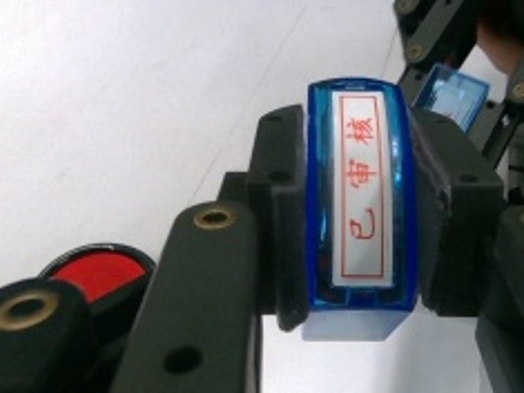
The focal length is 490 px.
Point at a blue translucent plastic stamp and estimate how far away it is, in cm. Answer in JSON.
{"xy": [360, 164], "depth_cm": 10.1}
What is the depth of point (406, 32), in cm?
19.9
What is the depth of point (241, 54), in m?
0.413
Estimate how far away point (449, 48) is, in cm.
19.1
